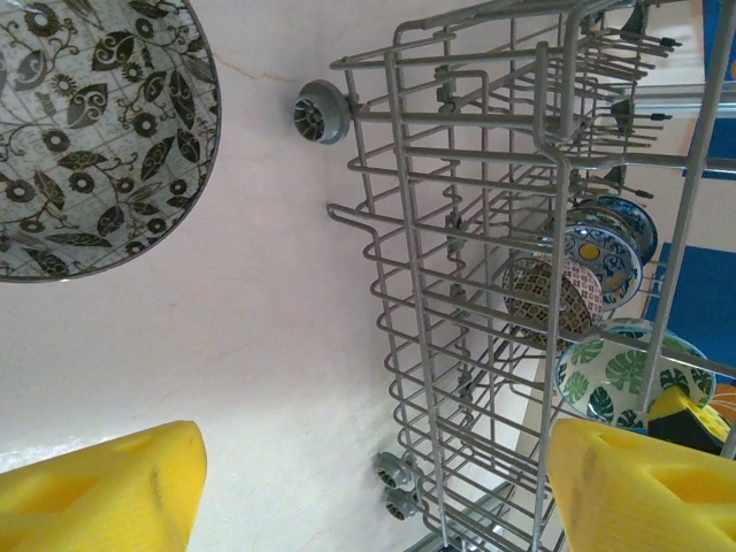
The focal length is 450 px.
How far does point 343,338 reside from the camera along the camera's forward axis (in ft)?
1.151

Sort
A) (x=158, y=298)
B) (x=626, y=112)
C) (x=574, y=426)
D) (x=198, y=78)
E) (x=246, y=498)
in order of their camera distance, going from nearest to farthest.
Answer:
(x=574, y=426) → (x=198, y=78) → (x=158, y=298) → (x=246, y=498) → (x=626, y=112)

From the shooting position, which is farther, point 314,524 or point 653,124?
point 653,124

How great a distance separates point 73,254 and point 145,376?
10.0cm

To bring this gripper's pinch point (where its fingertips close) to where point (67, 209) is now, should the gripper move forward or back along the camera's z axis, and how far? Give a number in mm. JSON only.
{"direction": "forward", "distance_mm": 79}

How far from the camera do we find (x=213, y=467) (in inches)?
11.11

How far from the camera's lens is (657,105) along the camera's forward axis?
752 mm

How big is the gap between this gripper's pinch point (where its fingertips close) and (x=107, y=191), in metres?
0.155

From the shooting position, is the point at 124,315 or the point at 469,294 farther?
the point at 469,294

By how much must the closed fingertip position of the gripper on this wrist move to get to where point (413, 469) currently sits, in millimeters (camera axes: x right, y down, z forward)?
(40, 144, 320)

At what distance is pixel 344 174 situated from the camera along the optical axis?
31.3 cm

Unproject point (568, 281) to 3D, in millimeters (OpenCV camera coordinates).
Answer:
(196, 6, 442)

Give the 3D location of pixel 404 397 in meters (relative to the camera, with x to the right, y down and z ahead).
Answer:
(0.034, 0.116, 0.431)

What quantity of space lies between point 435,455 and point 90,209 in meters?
0.291

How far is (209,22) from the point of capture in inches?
8.64

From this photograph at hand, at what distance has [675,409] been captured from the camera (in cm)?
38.0

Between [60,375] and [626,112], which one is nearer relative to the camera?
[60,375]

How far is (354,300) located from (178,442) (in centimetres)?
26.9

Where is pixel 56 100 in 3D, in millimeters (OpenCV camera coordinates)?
(-121, -68, 174)

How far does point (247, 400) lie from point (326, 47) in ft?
0.746

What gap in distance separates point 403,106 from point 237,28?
0.436 ft

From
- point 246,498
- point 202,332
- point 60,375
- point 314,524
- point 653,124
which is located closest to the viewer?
point 60,375

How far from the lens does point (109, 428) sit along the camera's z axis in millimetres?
226

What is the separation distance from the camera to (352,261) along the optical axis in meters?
0.339

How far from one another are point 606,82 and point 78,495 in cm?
69.7

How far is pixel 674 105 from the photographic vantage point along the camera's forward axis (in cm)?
73.5

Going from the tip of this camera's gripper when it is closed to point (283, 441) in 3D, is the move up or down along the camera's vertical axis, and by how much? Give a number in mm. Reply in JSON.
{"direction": "down", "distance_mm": 85}
